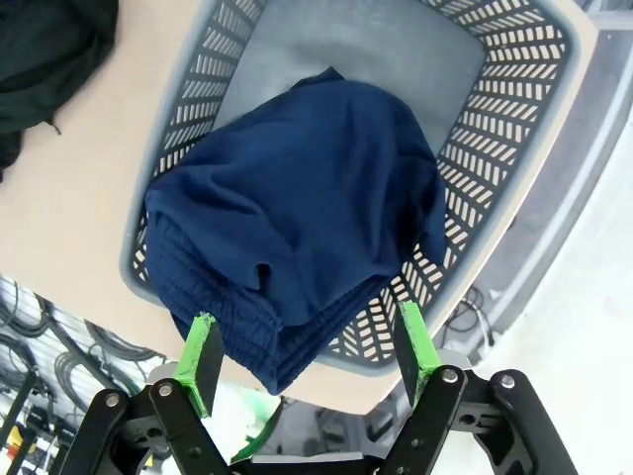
Operator: The gripper's maximum opening is 36 centimetres. Is the navy garment at x=300, y=207 too wide to go between the fingers? True or false?
Robot: false
Operator: From the camera's view, to reach the grey basket at x=528, y=45, which way must the navy garment at x=300, y=207 travel horizontally?
Robot: right
Operator: Which horizontal direction in the frame leads the grey basket at x=528, y=45 to the black garment at x=55, y=42?
Robot: left
Operator: Up or down in the image: which way must the navy garment at x=300, y=207 move to reach the grey basket at x=528, y=45?
Robot: up
